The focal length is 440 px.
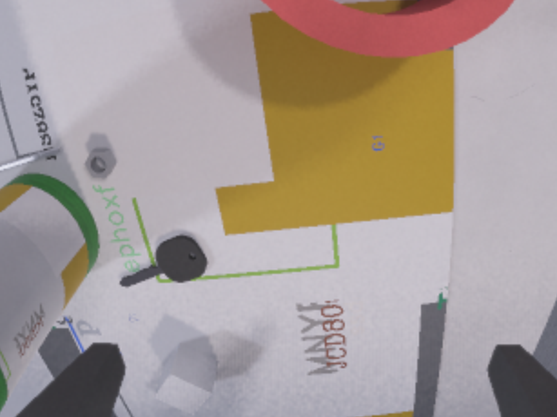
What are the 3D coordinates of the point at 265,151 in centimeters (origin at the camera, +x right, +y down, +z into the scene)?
(-0.6, -2.6, 19.5)

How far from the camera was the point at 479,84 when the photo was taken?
177 millimetres

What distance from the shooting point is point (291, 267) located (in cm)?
22.1

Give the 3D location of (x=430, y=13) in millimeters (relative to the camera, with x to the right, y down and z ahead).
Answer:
(47, -61, 122)

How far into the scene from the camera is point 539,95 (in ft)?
0.58

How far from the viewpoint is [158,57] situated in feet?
0.58

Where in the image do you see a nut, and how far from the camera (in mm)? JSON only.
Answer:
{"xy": [97, 167], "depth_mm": 199}

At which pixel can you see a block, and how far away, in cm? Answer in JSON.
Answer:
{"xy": [187, 379], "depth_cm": 22.8}

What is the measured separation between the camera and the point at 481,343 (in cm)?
24.1

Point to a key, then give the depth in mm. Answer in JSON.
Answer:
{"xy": [173, 261], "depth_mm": 219}

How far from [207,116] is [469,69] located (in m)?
0.12

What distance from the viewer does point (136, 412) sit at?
28.2cm

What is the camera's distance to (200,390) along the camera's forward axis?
22.9 centimetres

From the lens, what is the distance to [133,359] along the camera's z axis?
0.843ft

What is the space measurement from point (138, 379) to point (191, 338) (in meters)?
0.06
